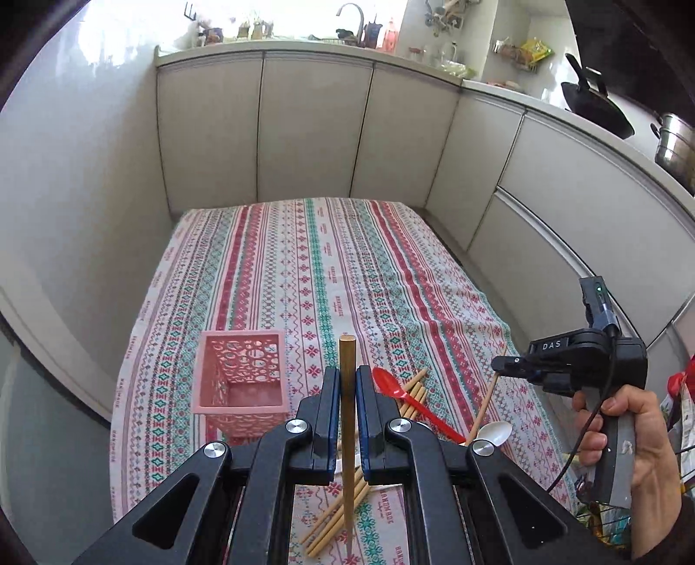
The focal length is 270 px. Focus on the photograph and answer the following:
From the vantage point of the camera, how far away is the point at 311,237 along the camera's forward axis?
1.679ft

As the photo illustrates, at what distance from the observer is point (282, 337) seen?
0.225 m

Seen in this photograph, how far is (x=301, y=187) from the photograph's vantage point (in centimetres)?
102.1

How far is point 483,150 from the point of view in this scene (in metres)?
0.795

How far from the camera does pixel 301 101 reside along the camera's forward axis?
748 mm

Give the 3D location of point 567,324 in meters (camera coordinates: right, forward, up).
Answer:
(0.634, 0.587, -0.056)

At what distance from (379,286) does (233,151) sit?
824mm

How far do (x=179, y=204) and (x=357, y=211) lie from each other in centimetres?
81.6

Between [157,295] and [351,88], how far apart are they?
0.930m

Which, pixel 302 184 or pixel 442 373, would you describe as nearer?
pixel 442 373

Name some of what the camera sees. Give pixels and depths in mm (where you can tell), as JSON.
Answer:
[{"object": "white spoon", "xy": [492, 433], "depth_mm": 279}, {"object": "striped tablecloth", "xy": [303, 261], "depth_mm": 461}, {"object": "kitchen counter", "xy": [434, 70]}, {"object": "red spoon", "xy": [391, 382], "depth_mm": 311}, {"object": "wooden chopstick", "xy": [348, 360], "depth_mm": 110}, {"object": "pink perforated basket", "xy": [239, 378], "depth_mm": 275}]

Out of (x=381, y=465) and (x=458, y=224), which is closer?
(x=381, y=465)

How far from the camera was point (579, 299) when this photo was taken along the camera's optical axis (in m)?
0.540

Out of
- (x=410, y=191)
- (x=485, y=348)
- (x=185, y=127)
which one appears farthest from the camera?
(x=410, y=191)

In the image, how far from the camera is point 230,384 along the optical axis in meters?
0.277

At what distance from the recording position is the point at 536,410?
12.41 inches

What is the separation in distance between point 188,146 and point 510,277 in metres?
1.263

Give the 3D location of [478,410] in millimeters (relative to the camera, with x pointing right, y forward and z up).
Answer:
(174, 311, -141)
